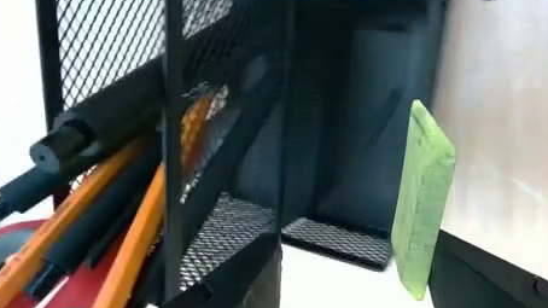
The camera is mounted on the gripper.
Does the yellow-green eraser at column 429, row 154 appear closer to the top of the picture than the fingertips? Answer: Yes.
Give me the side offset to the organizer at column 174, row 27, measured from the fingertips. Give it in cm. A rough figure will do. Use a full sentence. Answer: To line the gripper up with the organizer at column 174, row 27, it needs to move 4 cm to the left.
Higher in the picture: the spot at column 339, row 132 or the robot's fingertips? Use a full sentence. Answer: In the picture, the spot at column 339, row 132 appears higher than the robot's fingertips.
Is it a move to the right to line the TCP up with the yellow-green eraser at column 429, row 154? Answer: yes
